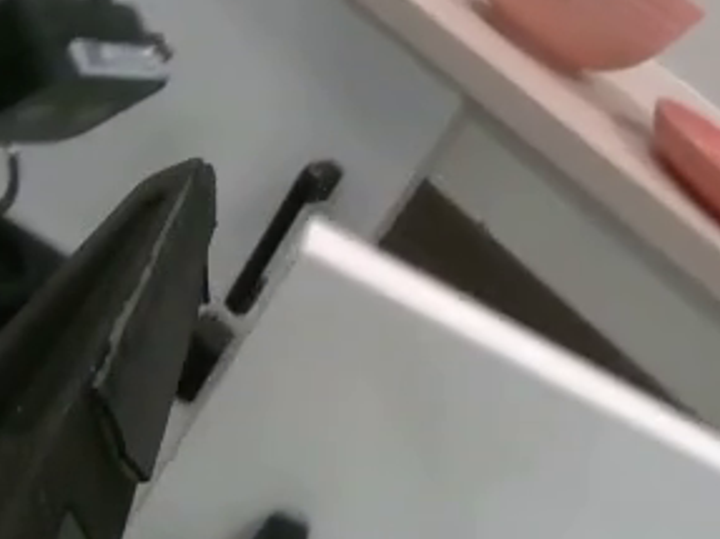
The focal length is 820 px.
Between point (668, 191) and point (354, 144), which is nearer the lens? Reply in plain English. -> In the comparison between point (354, 144) and point (668, 191), the closer to the camera is point (668, 191).
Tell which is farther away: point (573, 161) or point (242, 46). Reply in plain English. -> Comparing point (242, 46) and point (573, 161), the more distant object is point (242, 46).
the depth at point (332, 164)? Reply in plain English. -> The distance between the camera and point (332, 164) comes out to 43.9 centimetres.
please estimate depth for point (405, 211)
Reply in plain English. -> The distance between the camera and point (405, 211) comes out to 42.3 centimetres.
